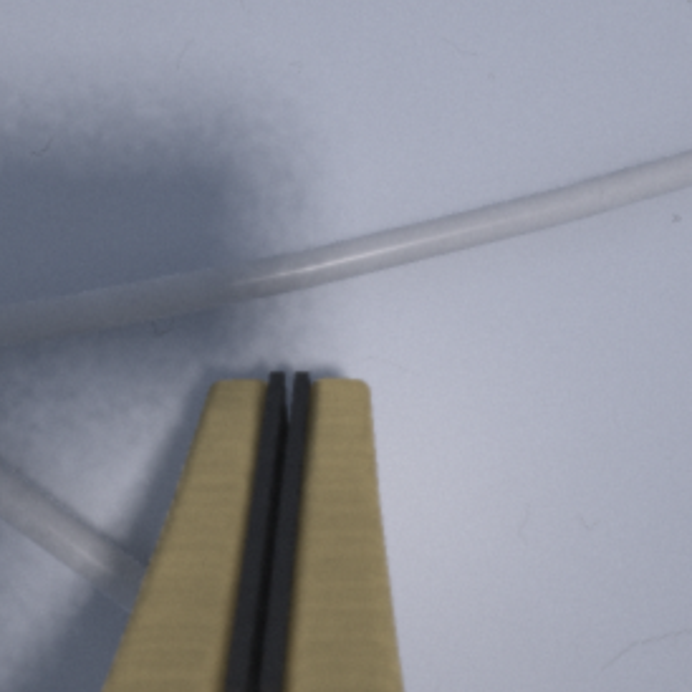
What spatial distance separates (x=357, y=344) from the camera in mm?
120

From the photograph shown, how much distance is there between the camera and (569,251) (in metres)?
0.124

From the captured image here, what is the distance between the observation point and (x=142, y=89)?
118 millimetres

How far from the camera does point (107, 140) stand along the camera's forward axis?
0.118m
